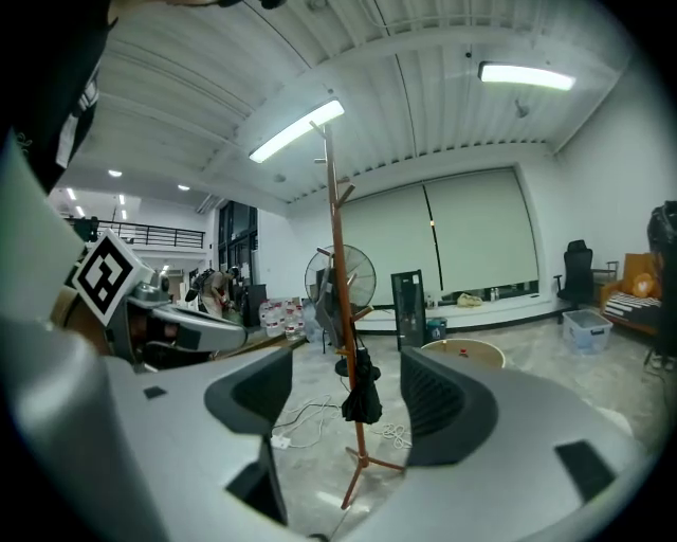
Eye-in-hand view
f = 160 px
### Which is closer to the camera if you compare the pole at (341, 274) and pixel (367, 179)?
pole at (341, 274)

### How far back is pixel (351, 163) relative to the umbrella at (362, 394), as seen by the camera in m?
1.96

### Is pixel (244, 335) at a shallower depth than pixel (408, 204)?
yes

